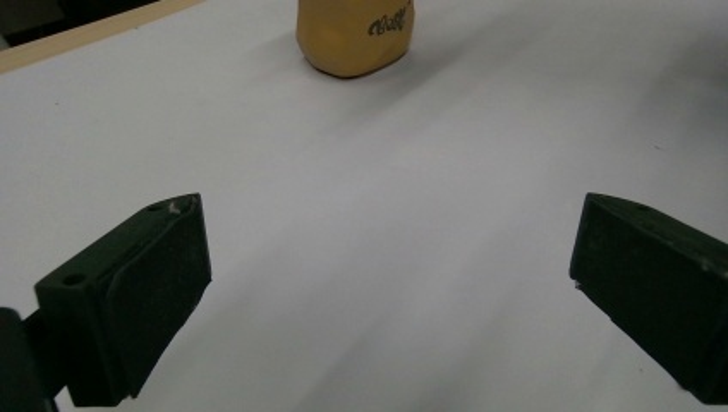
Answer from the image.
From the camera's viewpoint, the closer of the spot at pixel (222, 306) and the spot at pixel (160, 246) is the spot at pixel (160, 246).
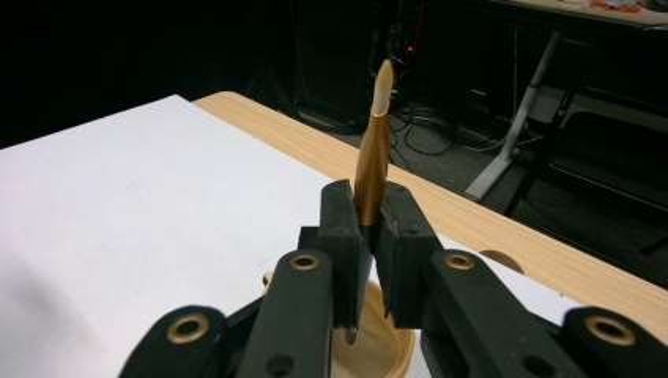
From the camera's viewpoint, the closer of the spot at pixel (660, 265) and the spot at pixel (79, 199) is the spot at pixel (79, 199).
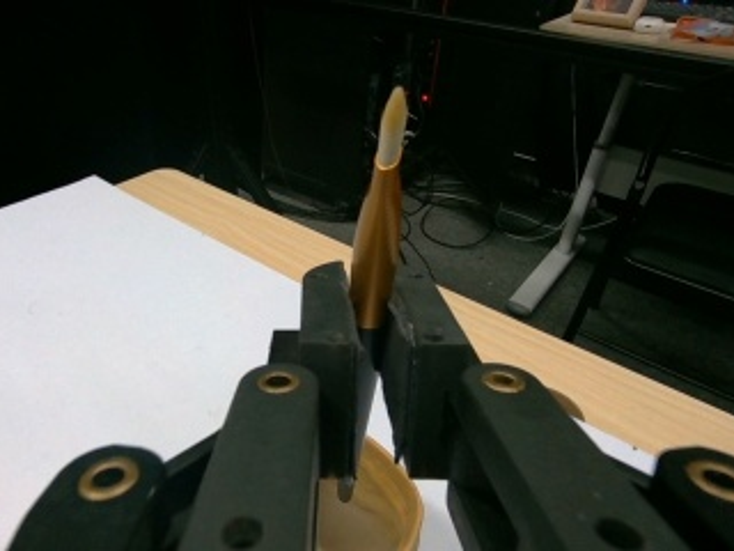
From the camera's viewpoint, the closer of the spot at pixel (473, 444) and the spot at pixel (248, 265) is the spot at pixel (473, 444).
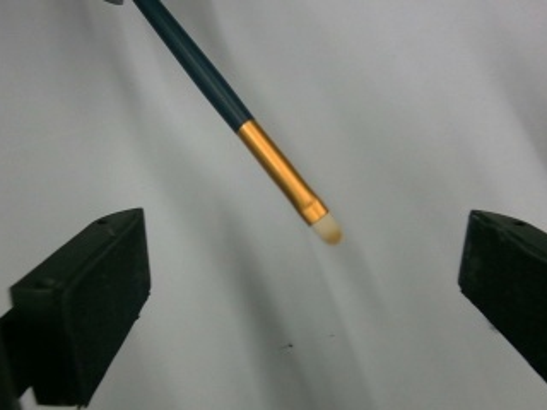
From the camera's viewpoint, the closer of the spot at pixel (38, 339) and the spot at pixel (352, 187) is the spot at pixel (38, 339).
